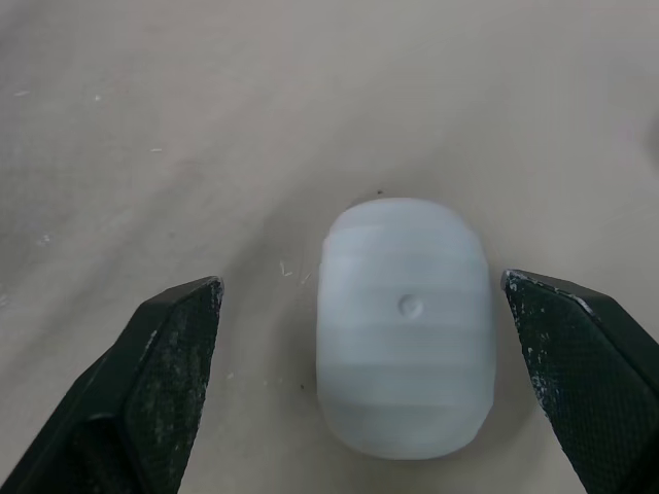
Q: Tell me the width of the white lid in the real world.
A: I'd put it at 4.0 centimeters.
Q: The white lid — real length?
A: About 5.9 centimeters, I think.
